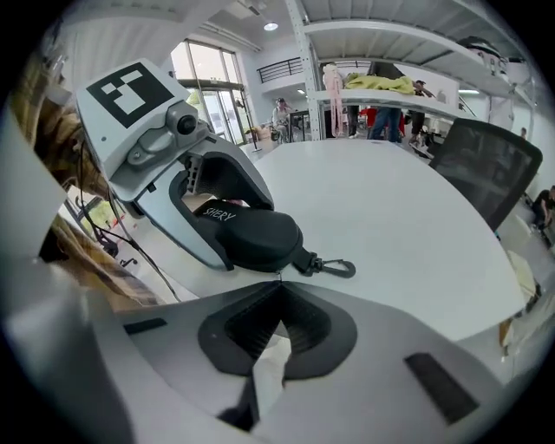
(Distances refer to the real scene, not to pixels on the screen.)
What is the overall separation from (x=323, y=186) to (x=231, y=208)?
19.8cm

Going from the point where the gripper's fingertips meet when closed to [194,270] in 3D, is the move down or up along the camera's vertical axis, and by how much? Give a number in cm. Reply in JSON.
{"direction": "down", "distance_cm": 2.3}

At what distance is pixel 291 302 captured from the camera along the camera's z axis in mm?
85

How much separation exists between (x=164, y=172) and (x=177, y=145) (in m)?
0.026

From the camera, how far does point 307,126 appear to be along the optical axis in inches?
148.40

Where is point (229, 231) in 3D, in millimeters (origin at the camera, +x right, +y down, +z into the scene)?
(-46, 14, 111)

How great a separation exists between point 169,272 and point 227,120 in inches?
223.47

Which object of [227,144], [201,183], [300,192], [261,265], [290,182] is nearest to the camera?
[261,265]

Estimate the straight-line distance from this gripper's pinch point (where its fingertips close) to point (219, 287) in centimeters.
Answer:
7.5

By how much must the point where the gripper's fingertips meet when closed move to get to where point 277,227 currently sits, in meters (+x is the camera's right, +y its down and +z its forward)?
(0.004, -0.043, 0.011)

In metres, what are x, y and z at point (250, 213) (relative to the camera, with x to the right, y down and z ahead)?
(-0.031, -0.003, 0.131)

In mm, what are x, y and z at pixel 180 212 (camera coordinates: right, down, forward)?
(-77, -4, 85)

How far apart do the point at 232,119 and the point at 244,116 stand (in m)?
0.500

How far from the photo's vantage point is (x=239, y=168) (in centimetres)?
13.0

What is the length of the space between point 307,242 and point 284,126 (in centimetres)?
377.9

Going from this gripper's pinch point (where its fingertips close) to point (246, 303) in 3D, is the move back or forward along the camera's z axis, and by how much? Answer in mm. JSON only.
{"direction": "back", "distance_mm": 39}

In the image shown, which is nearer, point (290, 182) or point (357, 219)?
point (357, 219)

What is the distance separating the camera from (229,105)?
3938 mm

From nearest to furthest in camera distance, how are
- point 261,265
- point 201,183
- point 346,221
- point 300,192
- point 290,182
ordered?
point 261,265, point 201,183, point 346,221, point 300,192, point 290,182

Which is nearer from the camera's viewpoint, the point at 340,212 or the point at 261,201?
the point at 261,201

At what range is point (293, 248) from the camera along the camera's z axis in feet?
0.348

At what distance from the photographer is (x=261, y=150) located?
11.161 feet

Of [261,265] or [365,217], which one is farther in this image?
[365,217]

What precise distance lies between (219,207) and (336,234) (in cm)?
14.8

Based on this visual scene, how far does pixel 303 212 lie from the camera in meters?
0.210

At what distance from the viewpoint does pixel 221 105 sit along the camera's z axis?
364.9 cm

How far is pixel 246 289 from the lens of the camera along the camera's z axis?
8.7 centimetres
